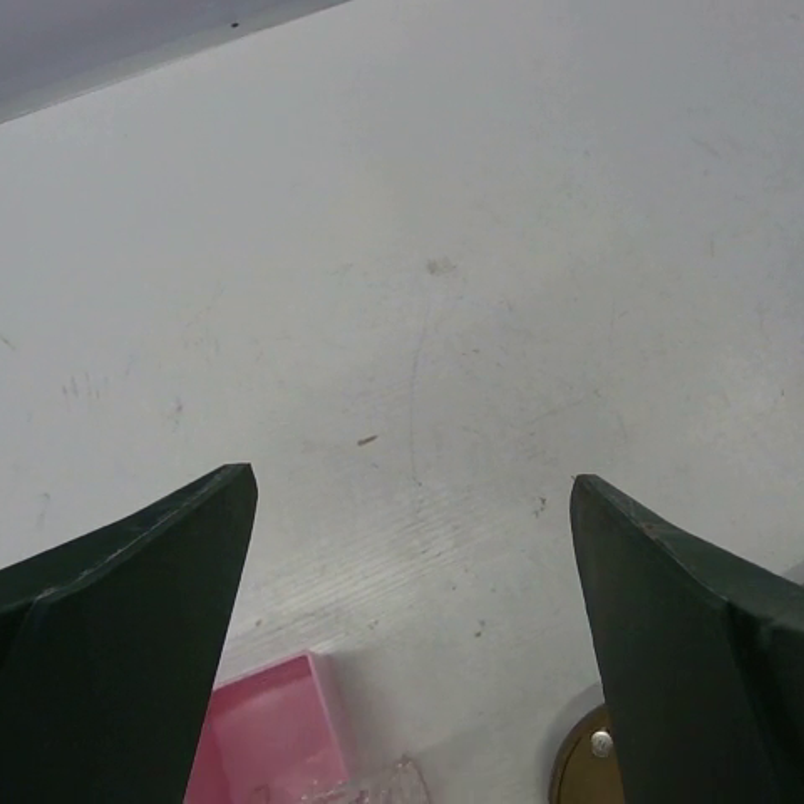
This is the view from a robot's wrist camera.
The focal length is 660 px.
the pink bin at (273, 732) distance (gripper tips): 27 cm
